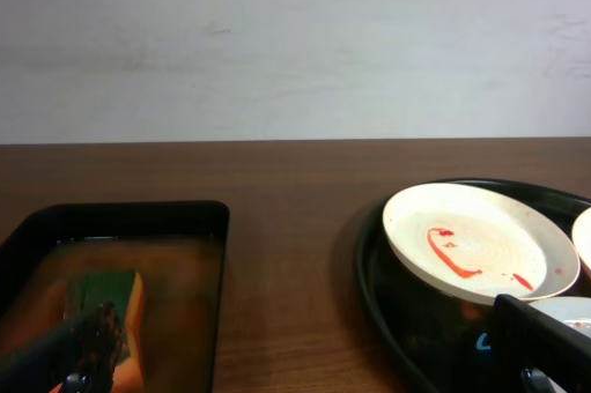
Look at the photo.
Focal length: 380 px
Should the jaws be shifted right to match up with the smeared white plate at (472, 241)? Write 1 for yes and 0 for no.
1
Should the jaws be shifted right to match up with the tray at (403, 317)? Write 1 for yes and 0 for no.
1
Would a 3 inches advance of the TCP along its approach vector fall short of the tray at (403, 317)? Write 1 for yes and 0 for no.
1
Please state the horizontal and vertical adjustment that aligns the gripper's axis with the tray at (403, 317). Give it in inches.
3.1 to the right, 6.4 down
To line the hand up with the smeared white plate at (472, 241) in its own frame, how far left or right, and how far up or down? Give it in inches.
6.9 to the right, 6.1 down
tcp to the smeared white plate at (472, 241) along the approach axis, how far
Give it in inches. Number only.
10.3
